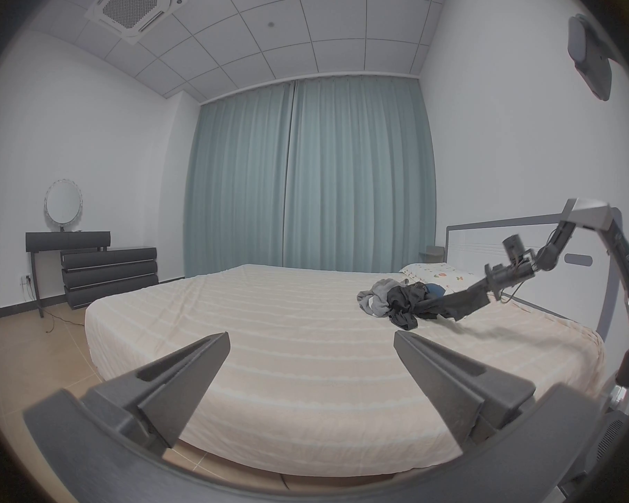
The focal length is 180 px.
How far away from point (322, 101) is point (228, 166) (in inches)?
58.58

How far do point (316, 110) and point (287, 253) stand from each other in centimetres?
180.7

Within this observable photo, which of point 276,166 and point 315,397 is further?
point 276,166

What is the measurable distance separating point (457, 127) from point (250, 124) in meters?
2.39

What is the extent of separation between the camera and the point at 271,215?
6.624 feet

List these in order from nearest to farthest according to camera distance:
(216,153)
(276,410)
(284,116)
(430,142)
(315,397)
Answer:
(276,410)
(315,397)
(430,142)
(284,116)
(216,153)

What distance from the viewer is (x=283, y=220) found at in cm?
200.7

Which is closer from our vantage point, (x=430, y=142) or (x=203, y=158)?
(x=430, y=142)

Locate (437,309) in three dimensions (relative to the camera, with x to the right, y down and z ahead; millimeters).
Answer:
(462, 221, 581)

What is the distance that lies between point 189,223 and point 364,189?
2430 millimetres

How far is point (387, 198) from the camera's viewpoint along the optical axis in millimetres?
1801

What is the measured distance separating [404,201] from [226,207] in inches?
84.45

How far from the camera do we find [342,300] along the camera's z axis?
84.5 cm

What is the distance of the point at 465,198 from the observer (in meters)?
1.18

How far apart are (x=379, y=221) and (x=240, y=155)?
192.4 cm

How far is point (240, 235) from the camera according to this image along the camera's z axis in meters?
2.11

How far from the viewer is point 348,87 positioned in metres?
1.77

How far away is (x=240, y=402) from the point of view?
26.3cm

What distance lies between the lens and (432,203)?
1731 mm

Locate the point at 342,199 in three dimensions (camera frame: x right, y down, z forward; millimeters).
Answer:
(305, -564, 1879)

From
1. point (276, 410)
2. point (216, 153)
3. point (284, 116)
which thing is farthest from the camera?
point (216, 153)

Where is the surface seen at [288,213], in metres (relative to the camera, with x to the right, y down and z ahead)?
(-0.296, -0.427, 1.990)

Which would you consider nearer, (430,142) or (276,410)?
(276,410)
